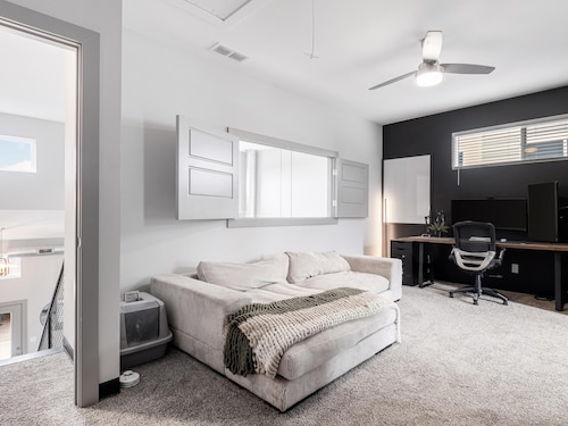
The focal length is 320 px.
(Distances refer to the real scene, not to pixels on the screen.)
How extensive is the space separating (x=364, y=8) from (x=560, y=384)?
311cm

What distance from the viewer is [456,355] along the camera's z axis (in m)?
2.60

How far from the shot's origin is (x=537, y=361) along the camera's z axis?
8.12ft

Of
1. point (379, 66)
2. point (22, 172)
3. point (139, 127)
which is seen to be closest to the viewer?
point (139, 127)

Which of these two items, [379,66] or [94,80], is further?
[379,66]

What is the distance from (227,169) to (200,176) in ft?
1.34

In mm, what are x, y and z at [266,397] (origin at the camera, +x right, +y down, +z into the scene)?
(-102, 1095, 1914)

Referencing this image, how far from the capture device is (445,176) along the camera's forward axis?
209 inches

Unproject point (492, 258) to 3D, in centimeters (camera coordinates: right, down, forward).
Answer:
(262, 57, 397)

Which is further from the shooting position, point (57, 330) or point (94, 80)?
point (57, 330)

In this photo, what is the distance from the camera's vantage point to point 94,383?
1924 millimetres

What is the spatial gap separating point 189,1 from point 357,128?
3.64 meters

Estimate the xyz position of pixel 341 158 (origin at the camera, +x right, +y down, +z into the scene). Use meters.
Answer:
(0.92, -0.87, 5.13)

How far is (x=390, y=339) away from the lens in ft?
8.97

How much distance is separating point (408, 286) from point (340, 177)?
200 cm

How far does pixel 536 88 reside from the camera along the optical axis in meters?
4.25

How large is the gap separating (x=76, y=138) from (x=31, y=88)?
102 inches

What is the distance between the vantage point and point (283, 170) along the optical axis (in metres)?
5.77

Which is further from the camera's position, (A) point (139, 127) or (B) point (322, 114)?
(B) point (322, 114)

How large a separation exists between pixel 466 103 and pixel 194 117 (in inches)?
162

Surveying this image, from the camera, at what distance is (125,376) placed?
7.19ft

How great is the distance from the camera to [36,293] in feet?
22.6

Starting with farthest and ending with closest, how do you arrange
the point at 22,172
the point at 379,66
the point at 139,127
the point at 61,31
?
the point at 22,172
the point at 379,66
the point at 139,127
the point at 61,31
